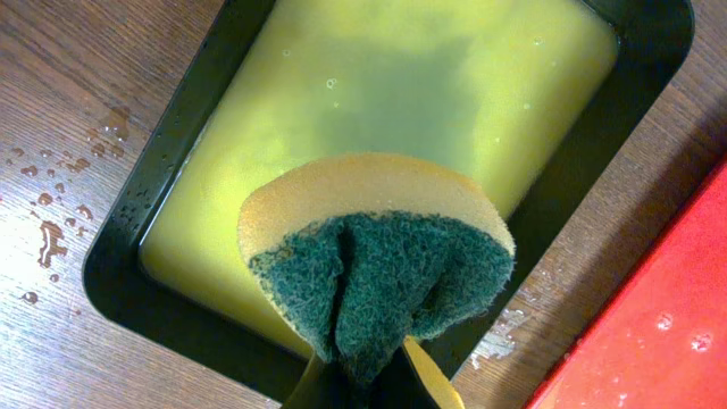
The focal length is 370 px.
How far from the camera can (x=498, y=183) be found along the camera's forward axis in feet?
0.712

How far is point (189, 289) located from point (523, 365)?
8.62 inches

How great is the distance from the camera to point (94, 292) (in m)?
0.172

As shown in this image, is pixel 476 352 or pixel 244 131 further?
pixel 476 352

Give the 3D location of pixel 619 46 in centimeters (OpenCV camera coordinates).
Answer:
(14.3, -8.9, 20.4)

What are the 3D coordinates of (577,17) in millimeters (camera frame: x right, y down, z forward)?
(118, -104, 202)

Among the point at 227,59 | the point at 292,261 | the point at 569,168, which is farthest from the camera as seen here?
the point at 569,168

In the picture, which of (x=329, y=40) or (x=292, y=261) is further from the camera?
(x=329, y=40)

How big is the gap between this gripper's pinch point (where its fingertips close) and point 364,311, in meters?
0.031

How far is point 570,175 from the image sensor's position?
0.195 meters

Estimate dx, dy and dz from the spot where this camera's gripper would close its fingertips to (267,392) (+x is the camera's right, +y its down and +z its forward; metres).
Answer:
(-0.051, 0.065, 0.098)

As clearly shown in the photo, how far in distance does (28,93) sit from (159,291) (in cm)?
12.3

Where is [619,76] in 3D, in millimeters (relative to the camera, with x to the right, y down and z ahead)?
(139, -70, 199)

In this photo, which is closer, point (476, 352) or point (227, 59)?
point (227, 59)

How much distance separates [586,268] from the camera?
236 mm

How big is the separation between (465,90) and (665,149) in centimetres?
13.3

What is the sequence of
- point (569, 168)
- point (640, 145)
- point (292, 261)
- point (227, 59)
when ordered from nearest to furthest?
1. point (292, 261)
2. point (227, 59)
3. point (569, 168)
4. point (640, 145)

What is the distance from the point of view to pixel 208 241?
0.686 feet

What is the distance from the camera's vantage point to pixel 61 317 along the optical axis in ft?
0.702

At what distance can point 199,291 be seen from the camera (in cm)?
21.4

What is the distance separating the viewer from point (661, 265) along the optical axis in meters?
0.237

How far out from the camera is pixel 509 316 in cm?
23.8

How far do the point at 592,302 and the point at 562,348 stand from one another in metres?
0.036

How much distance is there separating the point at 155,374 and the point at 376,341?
0.220 m

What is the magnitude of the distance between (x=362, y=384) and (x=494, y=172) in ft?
0.585

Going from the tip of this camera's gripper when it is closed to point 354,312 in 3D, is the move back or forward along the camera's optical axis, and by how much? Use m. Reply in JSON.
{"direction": "back", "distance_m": 0.027}

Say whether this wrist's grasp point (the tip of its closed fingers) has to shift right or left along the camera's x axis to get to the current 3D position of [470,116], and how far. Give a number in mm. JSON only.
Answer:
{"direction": "right", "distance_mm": 61}
